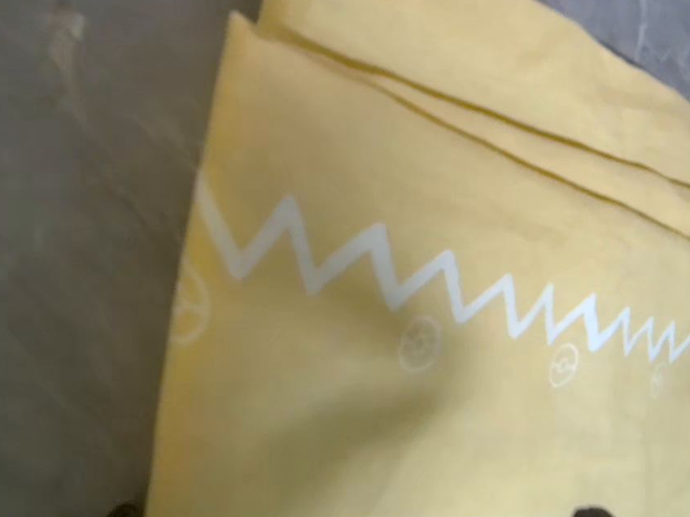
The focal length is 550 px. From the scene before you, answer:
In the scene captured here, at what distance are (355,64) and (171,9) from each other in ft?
0.103

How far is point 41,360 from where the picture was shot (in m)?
0.083

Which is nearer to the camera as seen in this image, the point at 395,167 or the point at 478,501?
the point at 395,167

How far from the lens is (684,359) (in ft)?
0.559

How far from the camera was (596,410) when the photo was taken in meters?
0.150

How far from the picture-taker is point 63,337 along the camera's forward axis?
3.33 inches

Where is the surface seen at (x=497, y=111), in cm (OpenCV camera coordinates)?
(3.2, -2.9, 11.4)

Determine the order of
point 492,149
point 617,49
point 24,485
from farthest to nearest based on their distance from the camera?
point 617,49
point 492,149
point 24,485

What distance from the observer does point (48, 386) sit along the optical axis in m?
0.084

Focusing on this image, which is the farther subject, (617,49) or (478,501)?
(617,49)

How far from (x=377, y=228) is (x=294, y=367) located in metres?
0.027

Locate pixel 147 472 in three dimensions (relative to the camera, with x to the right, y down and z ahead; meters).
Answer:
(-0.034, 0.034, 0.096)

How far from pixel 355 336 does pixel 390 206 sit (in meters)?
0.023

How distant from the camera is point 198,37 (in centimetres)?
8.9

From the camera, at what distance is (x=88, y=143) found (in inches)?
3.23

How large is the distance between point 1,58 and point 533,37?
101 mm

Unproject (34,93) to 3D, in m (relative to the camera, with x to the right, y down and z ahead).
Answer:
(-0.044, -0.022, 0.077)

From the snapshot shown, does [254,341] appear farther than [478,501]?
No

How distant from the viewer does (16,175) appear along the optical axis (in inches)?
3.06

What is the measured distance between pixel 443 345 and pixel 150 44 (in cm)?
7.6

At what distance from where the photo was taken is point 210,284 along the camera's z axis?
0.083m

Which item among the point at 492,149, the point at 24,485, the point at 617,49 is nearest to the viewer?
the point at 24,485

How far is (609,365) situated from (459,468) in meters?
0.055
